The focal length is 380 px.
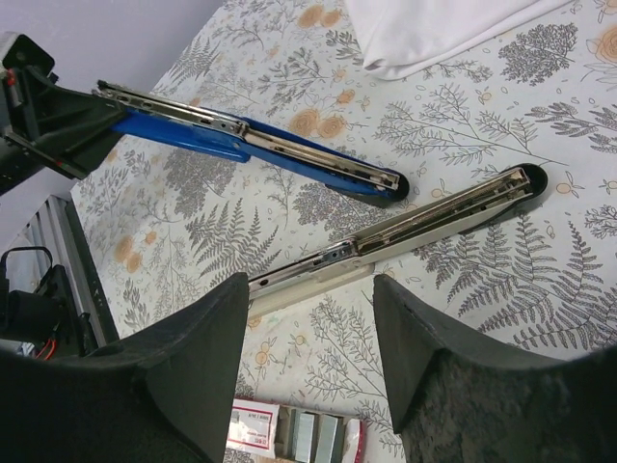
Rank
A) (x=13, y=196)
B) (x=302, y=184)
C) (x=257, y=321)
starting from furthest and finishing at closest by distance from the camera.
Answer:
(x=13, y=196) > (x=302, y=184) > (x=257, y=321)

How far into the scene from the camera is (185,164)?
0.518 meters

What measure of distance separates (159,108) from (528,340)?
32.9 centimetres

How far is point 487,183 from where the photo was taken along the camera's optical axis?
0.864ft

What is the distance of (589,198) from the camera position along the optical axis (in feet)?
0.827

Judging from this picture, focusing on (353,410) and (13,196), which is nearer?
(353,410)

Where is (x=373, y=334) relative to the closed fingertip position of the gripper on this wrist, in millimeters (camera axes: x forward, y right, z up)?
(144, 49, -58)

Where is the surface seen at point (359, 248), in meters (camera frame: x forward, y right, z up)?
(0.299, 0.037, -0.010)

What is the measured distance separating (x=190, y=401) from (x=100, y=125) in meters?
0.320

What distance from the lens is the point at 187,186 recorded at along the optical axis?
0.495m

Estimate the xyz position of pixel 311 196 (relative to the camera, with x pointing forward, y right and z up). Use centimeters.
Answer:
(37.9, 0.0, 4.0)

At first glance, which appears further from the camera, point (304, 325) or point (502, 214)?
point (304, 325)

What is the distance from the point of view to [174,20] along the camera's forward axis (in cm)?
67.2

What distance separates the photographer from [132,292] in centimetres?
47.1

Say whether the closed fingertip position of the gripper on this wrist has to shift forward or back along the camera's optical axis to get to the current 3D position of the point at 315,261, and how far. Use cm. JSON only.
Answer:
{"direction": "forward", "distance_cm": 16.7}

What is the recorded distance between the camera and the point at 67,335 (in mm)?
491

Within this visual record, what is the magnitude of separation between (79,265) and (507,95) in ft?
1.964

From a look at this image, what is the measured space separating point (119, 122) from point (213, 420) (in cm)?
31.4

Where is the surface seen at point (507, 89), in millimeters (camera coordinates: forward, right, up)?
(314, 164, 123)

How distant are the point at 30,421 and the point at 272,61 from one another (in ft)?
1.743

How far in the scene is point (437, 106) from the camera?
34.3 centimetres

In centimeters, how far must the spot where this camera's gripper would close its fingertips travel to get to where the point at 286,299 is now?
19.4

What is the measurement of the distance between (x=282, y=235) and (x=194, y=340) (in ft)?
0.972

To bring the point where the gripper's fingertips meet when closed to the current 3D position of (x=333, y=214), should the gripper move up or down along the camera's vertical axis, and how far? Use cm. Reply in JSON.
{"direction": "up", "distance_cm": 3.9}

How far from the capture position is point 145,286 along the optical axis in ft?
1.512

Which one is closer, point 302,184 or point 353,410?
point 353,410

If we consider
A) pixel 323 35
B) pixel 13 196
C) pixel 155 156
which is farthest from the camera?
pixel 13 196
